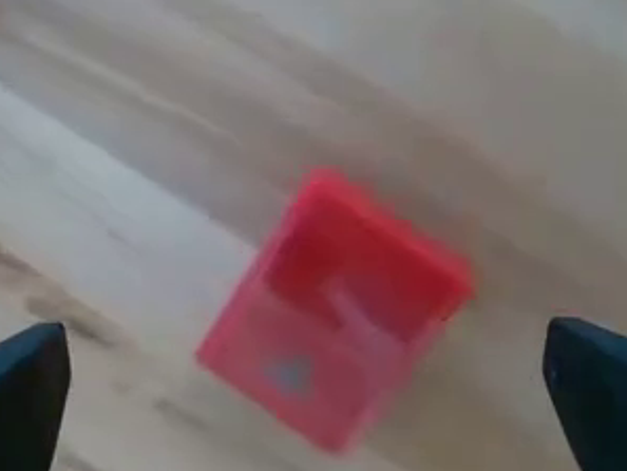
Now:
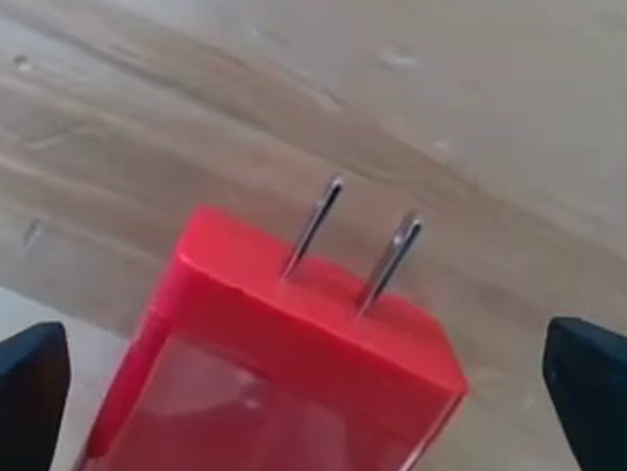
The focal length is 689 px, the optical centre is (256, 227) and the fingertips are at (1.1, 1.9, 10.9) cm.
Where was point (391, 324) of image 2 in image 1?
[429, 247]
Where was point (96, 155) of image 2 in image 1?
[264, 128]
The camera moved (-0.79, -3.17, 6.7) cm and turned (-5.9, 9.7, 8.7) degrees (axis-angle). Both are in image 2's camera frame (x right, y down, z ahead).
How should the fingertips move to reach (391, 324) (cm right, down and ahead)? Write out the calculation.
Same point in image 1: (429, 247)
Lens distortion: small
Without the rotation = (429, 247) rotated by (5.9, -9.7, -8.7) degrees = (305, 159)
Parallax in y = 159 − 324 = -165 px
Pixels from centre = 159 − 227 = -68 px
Depth = (focal length × move down − pixels from centre × move ahead) ÷ parallax = (689 × (-3.17) − (-68) × 6.7) ÷ (-165) = (-2184.13 − (-455.6)) ÷ (-165) = -1728.53 ÷ (-165) = 10.5 cm
Right of the camera = (x − centre x) × depth ÷ focal length = (391 − 256) × 10.5 ÷ 689 = 2.1 cm
Down from the camera = (y − centre y) × depth ÷ focal length = (324 − 227) × 10.5 ÷ 689 = 1.5 cm
From the fingertips = (right, down, depth) − fingertips = (2.1, 1.5, 10.5) − (1.1, 1.9, 10.9) = (1.0, -0.4, -0.4) cm
Between the fingers? yes
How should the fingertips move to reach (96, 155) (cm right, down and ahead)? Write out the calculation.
Same point in image 1: (264, 128)
Lens distortion: small
Without the rotation = (264, 128) rotated by (5.9, -9.7, -8.7) degrees = (124, 61)
Parallax in y = 61 − 155 = -94 px
Pixels from centre = 61 − 227 = -166 px
Depth = (focal length × move down − pixels from centre × move ahead) ÷ parallax = (689 × (-3.17) − (-166) × 6.7) ÷ (-94) = (-2184.13 − (-1112.2)) ÷ (-94) = -1071.93 ÷ (-94) = 11.4 cm
Right of the camera = (x − centre x) × depth ÷ focal length = (96 − 256) × 11.4 ÷ 689 = -2.6 cm
Down from the camera = (y − centre y) × depth ÷ focal length = (155 − 227) × 11.4 ÷ 689 = -1.2 cm
From the fingertips = (right, down, depth) − fingertips = (-2.6, -1.2, 11.4) − (1.1, 1.9, 10.9) = (-3.7, -3.1, 0.5) cm
Between the fingers? no
